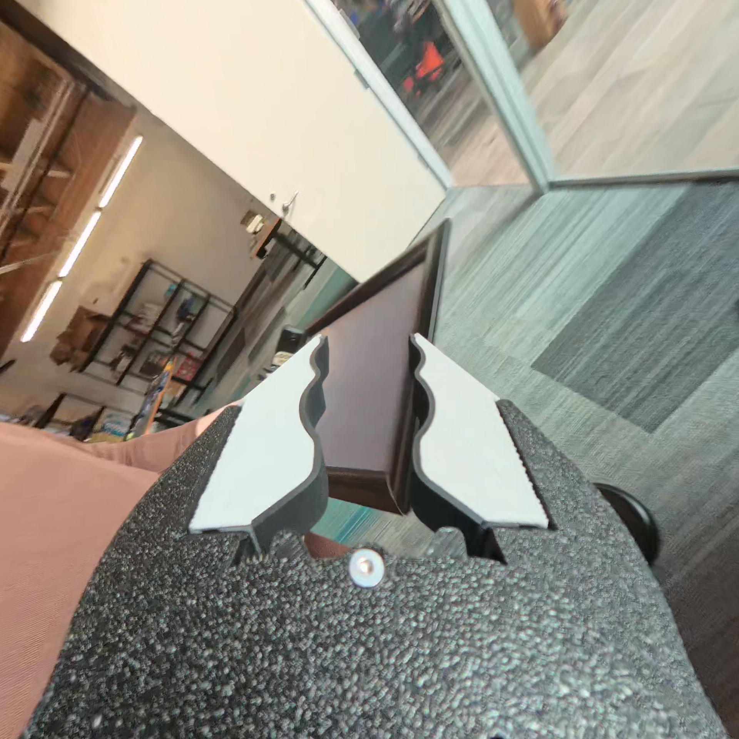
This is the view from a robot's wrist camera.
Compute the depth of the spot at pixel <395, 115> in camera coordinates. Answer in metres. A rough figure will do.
Approx. 2.08 m
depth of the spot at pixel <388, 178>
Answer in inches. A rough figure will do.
Approx. 87 in
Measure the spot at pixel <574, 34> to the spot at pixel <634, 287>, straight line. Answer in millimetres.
Approx. 2245 mm
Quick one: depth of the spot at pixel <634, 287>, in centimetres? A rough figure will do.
Approx. 114 cm
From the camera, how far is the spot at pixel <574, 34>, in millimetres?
Approx. 2112 mm
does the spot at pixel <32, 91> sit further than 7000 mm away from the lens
No
